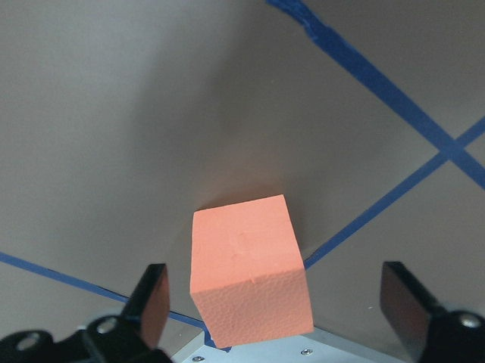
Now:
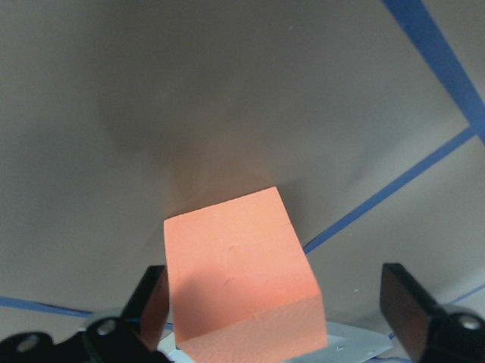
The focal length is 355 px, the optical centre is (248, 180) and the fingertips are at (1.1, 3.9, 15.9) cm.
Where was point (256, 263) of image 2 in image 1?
[258, 245]
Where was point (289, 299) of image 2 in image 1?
[279, 269]
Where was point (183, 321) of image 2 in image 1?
[199, 278]
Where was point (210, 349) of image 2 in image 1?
[215, 306]
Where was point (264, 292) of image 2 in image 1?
[261, 264]
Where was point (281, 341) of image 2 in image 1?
[273, 314]
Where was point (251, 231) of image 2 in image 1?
[259, 224]
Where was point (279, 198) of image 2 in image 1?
[284, 202]
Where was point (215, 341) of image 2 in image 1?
[220, 298]
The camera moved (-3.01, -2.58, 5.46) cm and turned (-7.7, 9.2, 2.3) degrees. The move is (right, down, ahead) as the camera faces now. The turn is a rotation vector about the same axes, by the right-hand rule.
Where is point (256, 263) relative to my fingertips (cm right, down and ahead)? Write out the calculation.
Match in image 1: (258, 245)
Lens distortion: small
With the camera's turn undone = (258, 245) rotated by (7.7, -9.2, -2.3) degrees = (203, 198)
Parallax in y = 198 - 263 = -65 px
Pixels from centre = 198 - 180 = 18 px
Depth = (focal length * move down - pixels from centre * move ahead) / parallax = (355 * (-2.58) - 18 * 5.46) / (-65) = (-915.9 - 98.28) / (-65) = -1014.18 / (-65) = 15.6 cm
Right of the camera = (x - centre x) * depth / focal length = (256 - 248) * 15.6 / 355 = 0.4 cm
Down from the camera = (y - centre y) * depth / focal length = (263 - 180) * 15.6 / 355 = 3.6 cm
Offset = (right, down, depth) - fingertips = (0.4, 3.6, 15.6) - (1.1, 3.9, 15.9) = (-0.7, -0.3, -0.3) cm
Would the fingertips close on that exact spot? yes
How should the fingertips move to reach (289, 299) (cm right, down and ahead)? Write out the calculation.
Match in image 1: (279, 269)
Lens distortion: small
With the camera's turn undone = (279, 269) rotated by (7.7, -9.2, -2.3) degrees = (224, 219)
Parallax in y = 219 - 299 = -80 px
Pixels from centre = 219 - 180 = 39 px
Depth = (focal length * move down - pixels from centre * move ahead) / parallax = (355 * (-2.58) - 39 * 5.46) / (-80) = (-915.9 - 212.94) / (-80) = -1128.84 / (-80) = 14.1 cm
Right of the camera = (x - centre x) * depth / focal length = (289 - 248) * 14.1 / 355 = 1.6 cm
Down from the camera = (y - centre y) * depth / focal length = (299 - 180) * 14.1 / 355 = 4.7 cm
Offset = (right, down, depth) - fingertips = (1.6, 4.7, 14.1) - (1.1, 3.9, 15.9) = (0.5, 0.8, -1.8) cm
Would the fingertips close on that exact spot? yes
